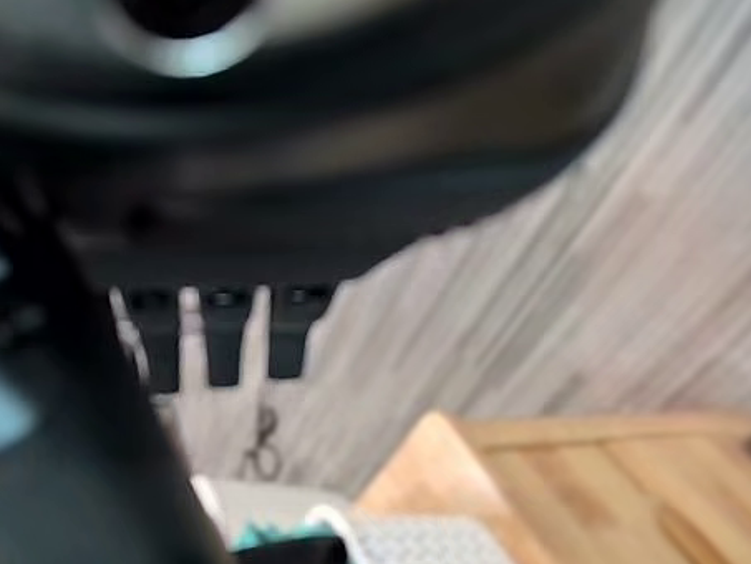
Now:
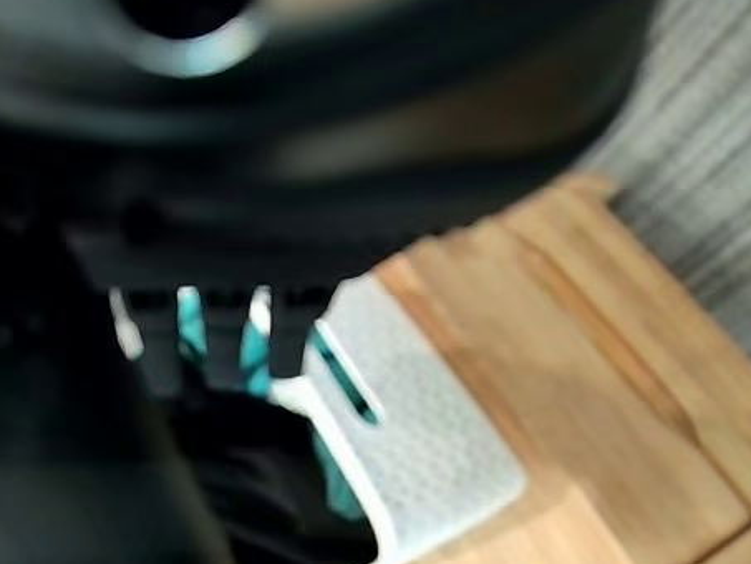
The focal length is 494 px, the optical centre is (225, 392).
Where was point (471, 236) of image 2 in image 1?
[603, 498]
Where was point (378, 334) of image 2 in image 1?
out of view
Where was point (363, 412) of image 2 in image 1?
out of view
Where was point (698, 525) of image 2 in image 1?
out of view
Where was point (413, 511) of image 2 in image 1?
out of view
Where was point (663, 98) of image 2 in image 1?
out of view
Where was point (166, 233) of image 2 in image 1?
on the gripper
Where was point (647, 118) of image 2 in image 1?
out of view
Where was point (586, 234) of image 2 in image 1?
[729, 490]
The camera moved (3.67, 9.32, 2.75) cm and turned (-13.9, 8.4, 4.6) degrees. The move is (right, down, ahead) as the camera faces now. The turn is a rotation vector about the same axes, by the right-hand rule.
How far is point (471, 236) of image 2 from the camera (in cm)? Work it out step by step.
Same point in image 1: (603, 498)
Lens distortion: small
Without the rotation = (603, 498) rotated by (13.9, -8.4, -4.6) degrees = (497, 348)
Parallax in y = 348 - 236 = 112 px
Pixels from centre = 348 - 392 = -44 px
Depth = (focal length * move down - pixels from centre * move ahead) / parallax = (494 * 9.32 - (-44) * 2.75) / 112 = (4604.08 - (-121)) / 112 = 4725.08 / 112 = 42.2 cm
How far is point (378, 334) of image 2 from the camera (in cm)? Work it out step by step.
Same point in image 1: out of view, so can't triangulate
Depth ≈ 33.8 cm
